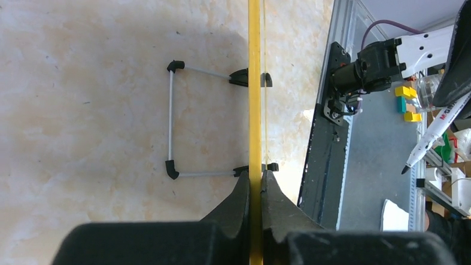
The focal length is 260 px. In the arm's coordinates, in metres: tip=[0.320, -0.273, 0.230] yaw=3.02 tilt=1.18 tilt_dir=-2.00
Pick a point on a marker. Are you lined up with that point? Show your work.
Marker: at (448, 113)
Where the gripper would land if it went straight down: (154, 187)
Offset right in the image: about 0.120 m
Offset up in the image: about 0.046 m
Image right, in the arm's axes = (cos(yaw), sin(yaw)) = (cos(3.02), sin(3.02)) = (-0.993, 0.121)
Image up, in the arm's axes = (-sin(yaw), cos(yaw)) = (-0.121, -0.993)
Move = offset right * image right + offset up * image up = 0.120 * (-0.993, 0.121) + 0.046 * (-0.121, -0.993) = (-0.125, -0.031) m
New position = tip + move = (0.320, -0.273) + (-0.125, -0.031) = (0.195, -0.304) m
Distance to move = sqrt((-0.125)^2 + (-0.031)^2) = 0.129 m
Lined up (within 0.02 m)? 0.129 >= 0.02, so no
